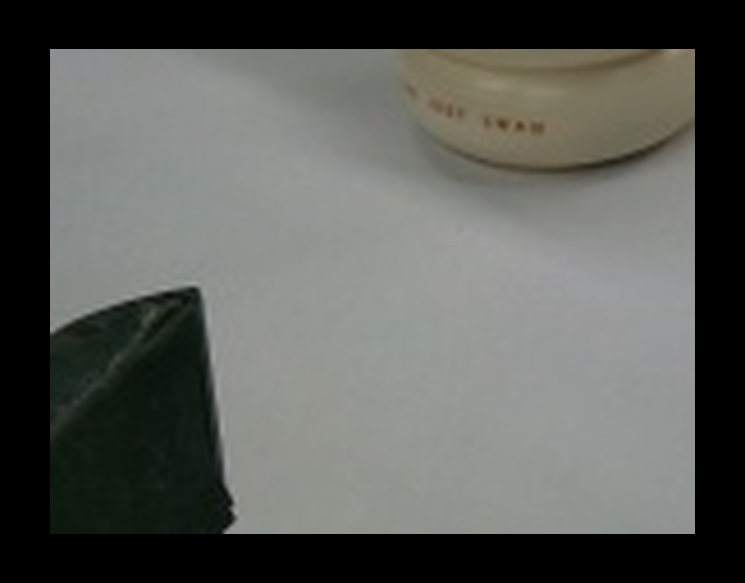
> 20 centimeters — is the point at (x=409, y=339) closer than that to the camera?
No
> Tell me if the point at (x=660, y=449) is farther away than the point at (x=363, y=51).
No
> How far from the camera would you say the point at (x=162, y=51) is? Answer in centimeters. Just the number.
39.5
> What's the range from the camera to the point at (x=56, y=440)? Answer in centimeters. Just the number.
7.4
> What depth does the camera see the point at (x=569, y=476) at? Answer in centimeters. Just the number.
20.5
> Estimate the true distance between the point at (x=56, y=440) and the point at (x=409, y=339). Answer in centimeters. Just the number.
17.5
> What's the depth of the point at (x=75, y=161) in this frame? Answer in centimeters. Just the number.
34.0
